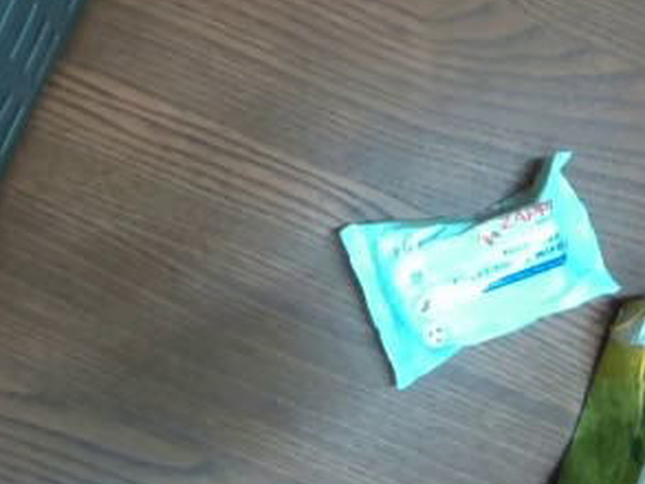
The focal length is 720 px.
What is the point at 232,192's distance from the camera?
0.374 meters

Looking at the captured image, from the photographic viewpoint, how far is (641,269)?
384 mm

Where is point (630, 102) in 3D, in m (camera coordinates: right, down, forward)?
(0.171, -0.077, 0.386)

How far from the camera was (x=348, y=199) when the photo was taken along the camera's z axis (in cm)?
37.6

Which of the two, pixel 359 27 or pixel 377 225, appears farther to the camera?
pixel 359 27

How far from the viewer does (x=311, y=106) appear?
37.7cm

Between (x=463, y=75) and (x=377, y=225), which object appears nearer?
(x=377, y=225)

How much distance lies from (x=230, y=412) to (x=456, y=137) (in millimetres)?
187

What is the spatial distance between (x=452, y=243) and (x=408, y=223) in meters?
0.024

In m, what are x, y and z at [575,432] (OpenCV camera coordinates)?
(0.135, 0.102, 0.378)

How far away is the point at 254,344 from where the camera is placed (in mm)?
372

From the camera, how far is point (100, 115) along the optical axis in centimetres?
37.1

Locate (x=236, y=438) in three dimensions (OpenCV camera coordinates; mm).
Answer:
(-44, 101, 370)

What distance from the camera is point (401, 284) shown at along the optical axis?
0.351 metres

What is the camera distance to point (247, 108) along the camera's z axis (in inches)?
14.77

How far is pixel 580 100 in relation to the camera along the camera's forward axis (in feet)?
1.262

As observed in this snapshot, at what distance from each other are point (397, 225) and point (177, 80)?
0.137 m

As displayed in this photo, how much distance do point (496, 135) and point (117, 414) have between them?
0.804 ft

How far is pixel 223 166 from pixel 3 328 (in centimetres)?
13.7

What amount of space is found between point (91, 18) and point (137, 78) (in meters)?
0.039
